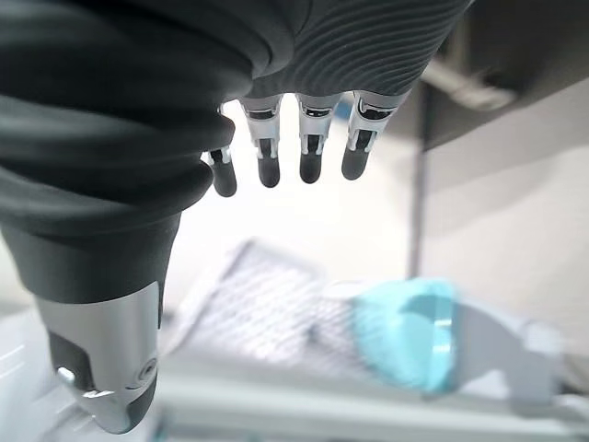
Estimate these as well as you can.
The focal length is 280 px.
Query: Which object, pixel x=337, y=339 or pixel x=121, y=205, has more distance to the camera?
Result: Pixel x=337, y=339.
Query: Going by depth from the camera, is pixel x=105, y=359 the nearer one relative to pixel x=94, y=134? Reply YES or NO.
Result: NO.
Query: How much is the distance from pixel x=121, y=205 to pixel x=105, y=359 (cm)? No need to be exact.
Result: ~4 centimetres.
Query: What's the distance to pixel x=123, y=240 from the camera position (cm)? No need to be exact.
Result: ~5 centimetres.
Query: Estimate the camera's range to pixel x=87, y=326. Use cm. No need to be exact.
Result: ~6 centimetres.
